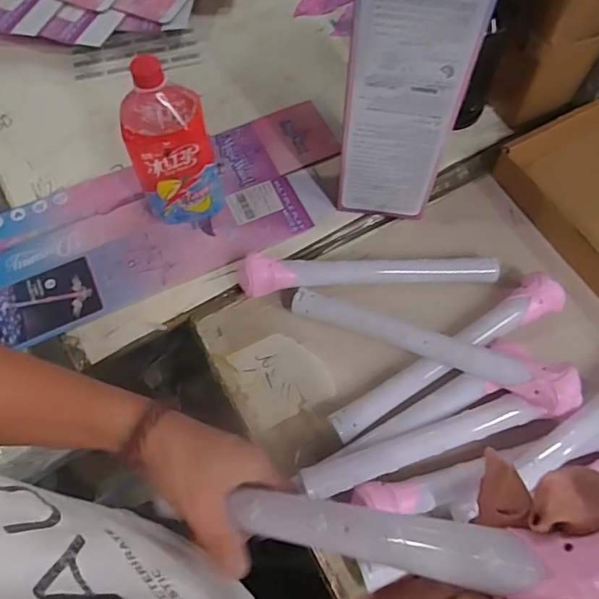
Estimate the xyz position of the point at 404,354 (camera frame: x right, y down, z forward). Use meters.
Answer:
(0.120, 0.063, 0.609)

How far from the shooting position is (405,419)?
555 millimetres

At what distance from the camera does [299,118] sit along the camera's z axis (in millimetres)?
770

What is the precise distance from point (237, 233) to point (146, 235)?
0.116m

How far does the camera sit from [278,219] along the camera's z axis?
692 mm

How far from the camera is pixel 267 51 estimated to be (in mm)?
829

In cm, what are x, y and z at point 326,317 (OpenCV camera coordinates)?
(3.1, 2.1, 61.2)

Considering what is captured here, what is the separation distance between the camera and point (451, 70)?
0.480 m

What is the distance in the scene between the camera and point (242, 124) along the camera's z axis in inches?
30.16

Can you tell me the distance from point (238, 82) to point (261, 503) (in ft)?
2.133

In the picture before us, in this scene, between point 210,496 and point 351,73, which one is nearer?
point 210,496

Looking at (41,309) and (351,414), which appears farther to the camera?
(41,309)

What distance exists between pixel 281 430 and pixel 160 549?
9.81 inches

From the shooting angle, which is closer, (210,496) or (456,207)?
(210,496)

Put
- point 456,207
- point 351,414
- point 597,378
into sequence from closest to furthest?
1. point 351,414
2. point 597,378
3. point 456,207

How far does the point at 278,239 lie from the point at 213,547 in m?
0.416

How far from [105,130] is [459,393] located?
606 millimetres

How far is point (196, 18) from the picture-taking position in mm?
881

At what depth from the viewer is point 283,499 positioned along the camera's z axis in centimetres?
34.6

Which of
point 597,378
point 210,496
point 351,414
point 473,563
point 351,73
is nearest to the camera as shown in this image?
point 473,563

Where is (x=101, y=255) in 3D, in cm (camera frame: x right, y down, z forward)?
(-25.1, -5.6, 67.2)

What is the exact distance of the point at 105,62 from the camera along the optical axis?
82.7cm

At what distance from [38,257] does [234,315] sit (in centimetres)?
26.7
